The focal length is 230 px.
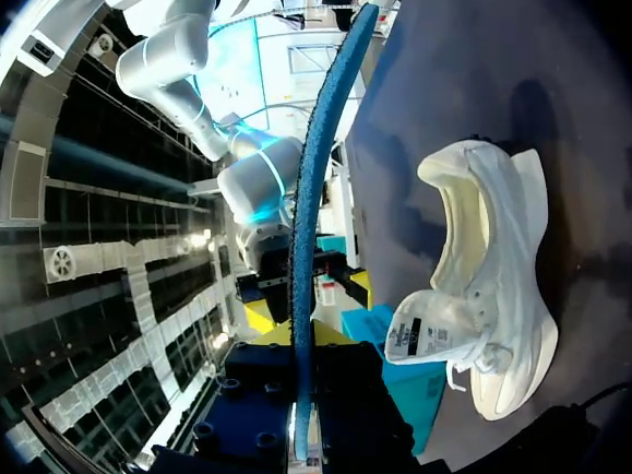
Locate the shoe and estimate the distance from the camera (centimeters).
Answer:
[491,293], 12.7 centimeters

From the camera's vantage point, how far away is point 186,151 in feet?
18.180

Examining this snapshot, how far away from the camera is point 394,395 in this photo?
300 millimetres

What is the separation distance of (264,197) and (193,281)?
260.06 inches

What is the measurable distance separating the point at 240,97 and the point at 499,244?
6.459 ft

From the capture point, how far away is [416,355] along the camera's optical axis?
152 millimetres

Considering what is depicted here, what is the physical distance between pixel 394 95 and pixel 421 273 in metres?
0.375

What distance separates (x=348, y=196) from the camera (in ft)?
4.814

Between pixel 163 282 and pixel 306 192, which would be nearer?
pixel 306 192

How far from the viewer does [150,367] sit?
137.14 inches

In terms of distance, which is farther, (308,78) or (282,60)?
(308,78)

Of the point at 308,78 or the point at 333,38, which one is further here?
the point at 308,78

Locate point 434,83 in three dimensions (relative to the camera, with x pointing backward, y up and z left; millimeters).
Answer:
(-263, 233, -187)

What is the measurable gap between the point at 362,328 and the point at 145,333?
5.297 meters

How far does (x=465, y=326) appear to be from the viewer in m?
0.154

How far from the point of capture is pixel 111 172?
305.6 centimetres

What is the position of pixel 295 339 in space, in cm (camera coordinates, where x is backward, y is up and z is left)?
(-8.0, -3.8, 0.7)

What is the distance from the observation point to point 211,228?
22.588 ft
